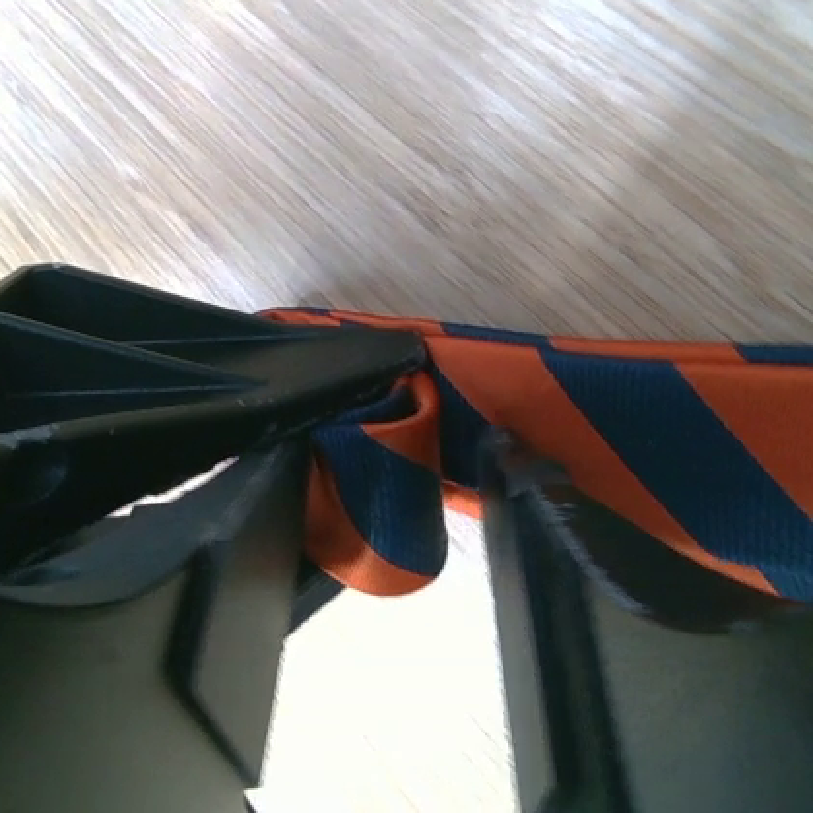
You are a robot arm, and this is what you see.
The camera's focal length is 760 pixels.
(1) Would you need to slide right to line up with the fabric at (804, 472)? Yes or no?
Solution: Yes
